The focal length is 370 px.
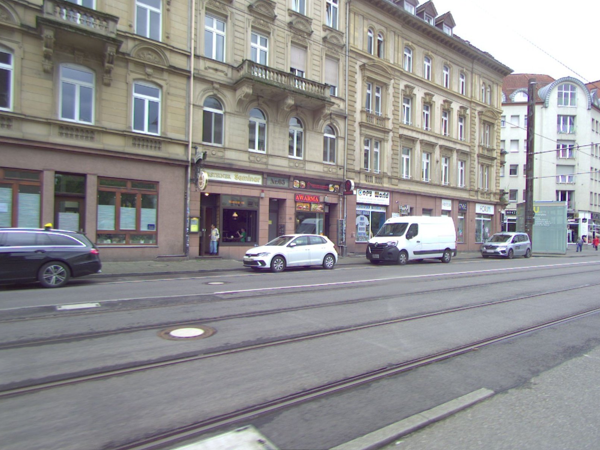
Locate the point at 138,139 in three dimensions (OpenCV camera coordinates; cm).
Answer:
(-677, -343, 1557)

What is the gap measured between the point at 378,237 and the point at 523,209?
54.8 ft

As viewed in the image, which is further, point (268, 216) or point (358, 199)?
point (358, 199)

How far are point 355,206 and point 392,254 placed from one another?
5.93 metres

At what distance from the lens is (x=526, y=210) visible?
92.9 ft

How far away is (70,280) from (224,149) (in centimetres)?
938

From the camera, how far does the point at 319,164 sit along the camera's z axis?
69.9 ft

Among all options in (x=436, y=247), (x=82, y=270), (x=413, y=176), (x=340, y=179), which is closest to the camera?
(x=82, y=270)

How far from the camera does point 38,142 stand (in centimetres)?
1344

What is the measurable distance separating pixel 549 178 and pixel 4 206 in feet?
171

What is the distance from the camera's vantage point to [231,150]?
18.0m

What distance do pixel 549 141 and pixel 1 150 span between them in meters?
52.1

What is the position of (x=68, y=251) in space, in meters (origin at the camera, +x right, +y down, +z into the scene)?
(-5.96, 0.66, 9.55)

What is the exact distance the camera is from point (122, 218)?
15.3 meters

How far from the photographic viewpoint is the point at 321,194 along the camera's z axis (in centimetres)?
2124

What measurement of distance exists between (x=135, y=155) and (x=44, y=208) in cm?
380

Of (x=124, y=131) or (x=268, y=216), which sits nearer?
(x=124, y=131)

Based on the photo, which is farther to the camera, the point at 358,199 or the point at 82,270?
the point at 358,199

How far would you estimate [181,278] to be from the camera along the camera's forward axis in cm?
1089

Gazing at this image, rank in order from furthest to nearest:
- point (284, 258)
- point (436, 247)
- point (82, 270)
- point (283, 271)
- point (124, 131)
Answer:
point (436, 247)
point (124, 131)
point (284, 258)
point (283, 271)
point (82, 270)

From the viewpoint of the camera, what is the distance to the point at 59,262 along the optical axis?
31.1 ft

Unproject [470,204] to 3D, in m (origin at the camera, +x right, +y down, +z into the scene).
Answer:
(14.08, -1.59, 30.56)

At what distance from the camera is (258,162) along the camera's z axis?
18.9 meters
